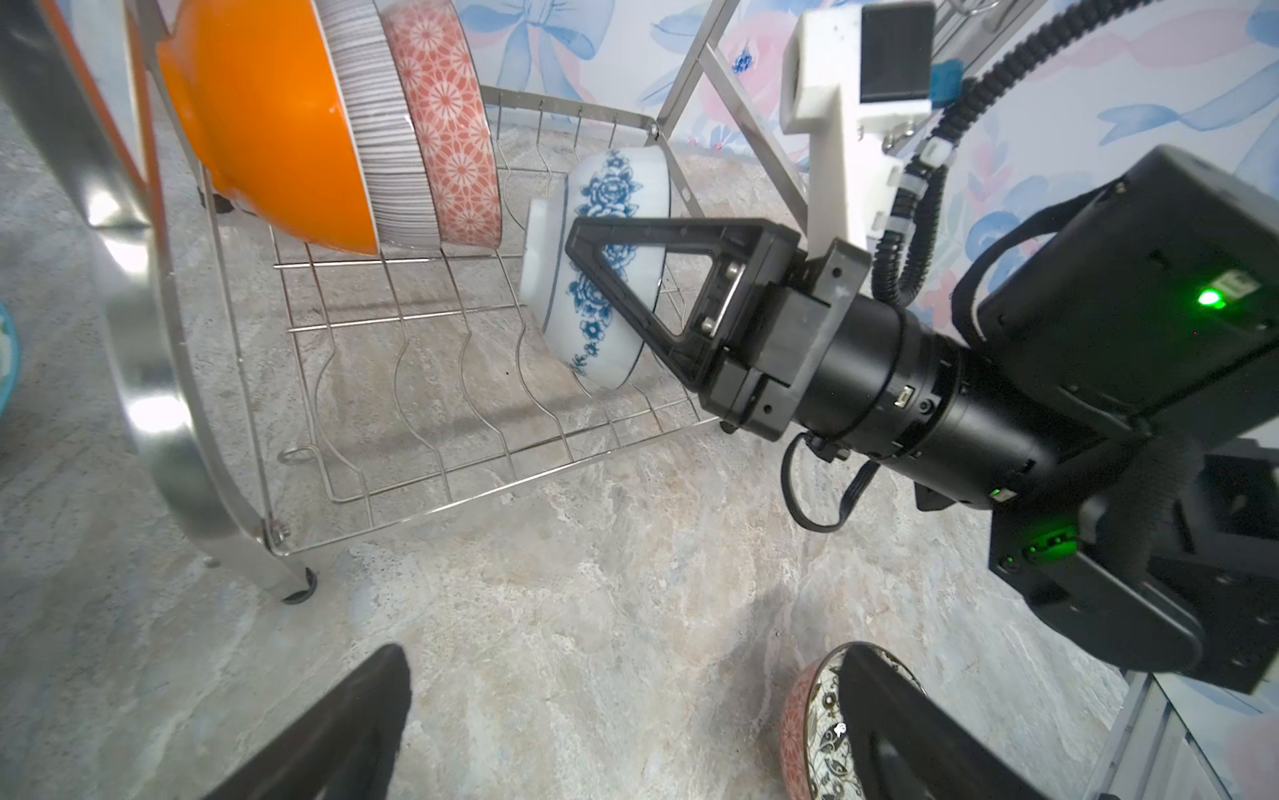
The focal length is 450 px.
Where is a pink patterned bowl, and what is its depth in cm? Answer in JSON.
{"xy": [424, 26], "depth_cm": 19.9}
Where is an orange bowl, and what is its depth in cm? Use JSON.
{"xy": [246, 68], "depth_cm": 16.7}
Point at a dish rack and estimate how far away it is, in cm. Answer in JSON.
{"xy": [473, 418], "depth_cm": 29.2}
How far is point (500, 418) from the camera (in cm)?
30.0
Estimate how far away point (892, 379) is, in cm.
16.9
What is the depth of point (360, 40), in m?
0.18
